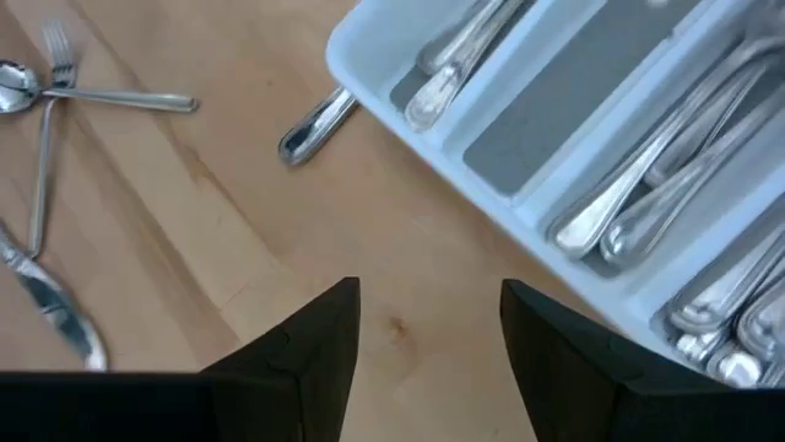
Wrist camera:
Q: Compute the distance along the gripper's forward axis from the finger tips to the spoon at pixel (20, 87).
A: 8.4 inches
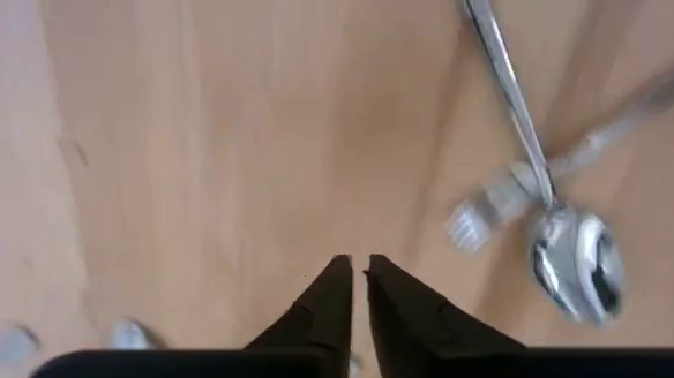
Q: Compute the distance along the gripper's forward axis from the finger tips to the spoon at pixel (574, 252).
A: 2.8 inches
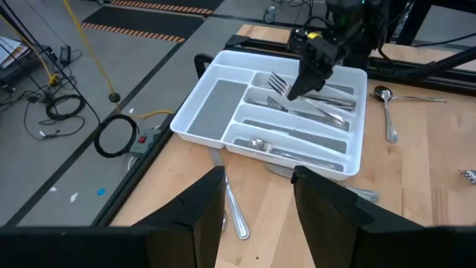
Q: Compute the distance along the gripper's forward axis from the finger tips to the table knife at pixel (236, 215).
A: 10.4 inches
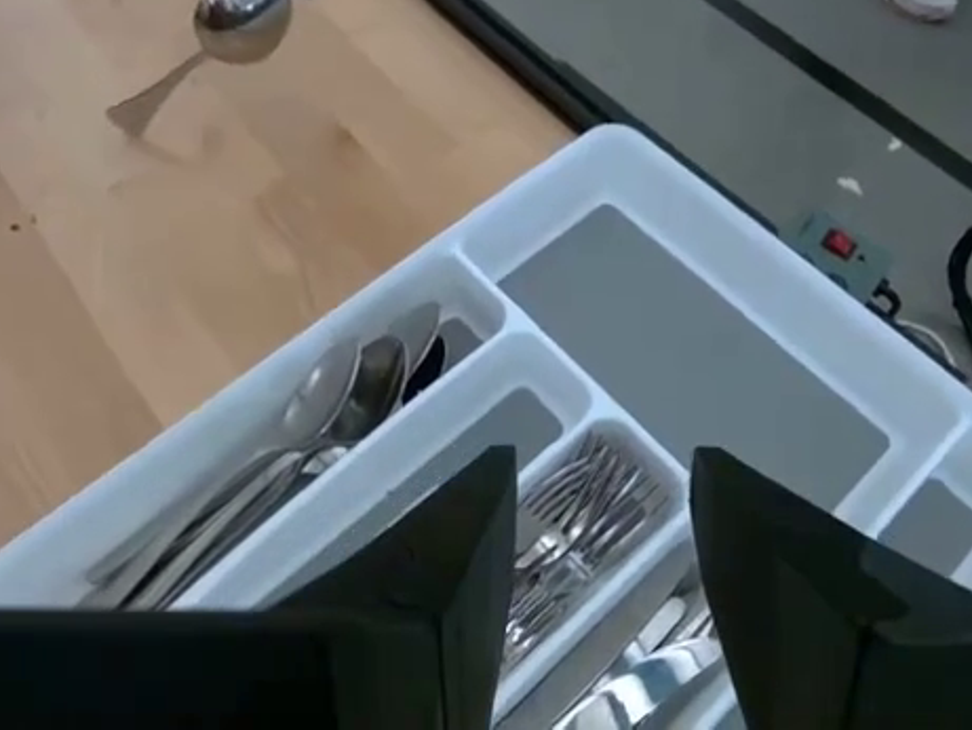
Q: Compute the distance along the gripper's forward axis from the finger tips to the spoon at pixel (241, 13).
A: 11.1 inches
